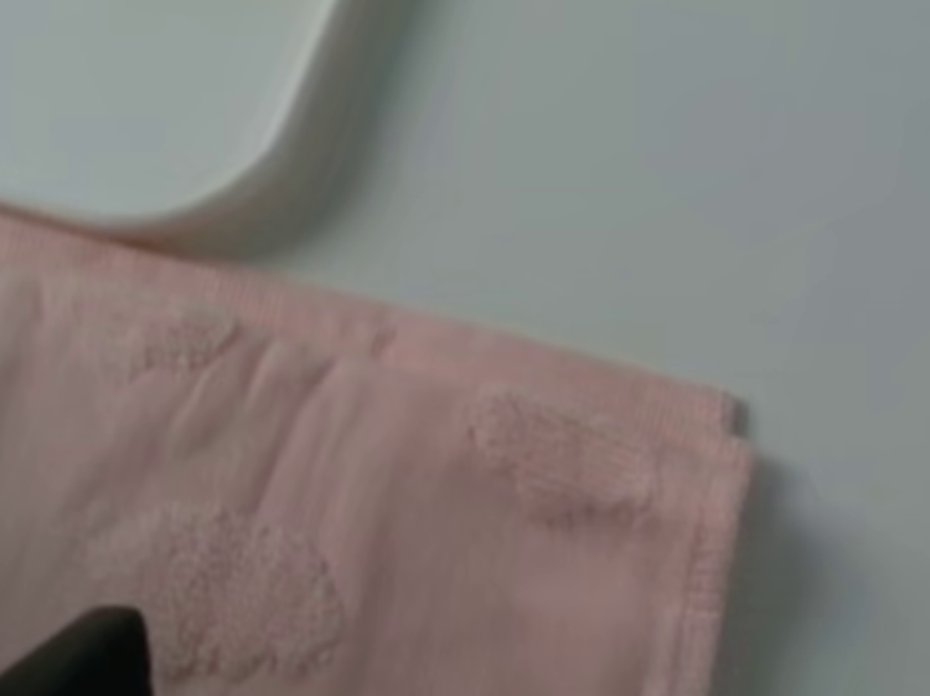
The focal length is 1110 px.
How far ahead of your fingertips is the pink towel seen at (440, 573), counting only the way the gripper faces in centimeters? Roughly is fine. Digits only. 7
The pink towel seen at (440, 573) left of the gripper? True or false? true
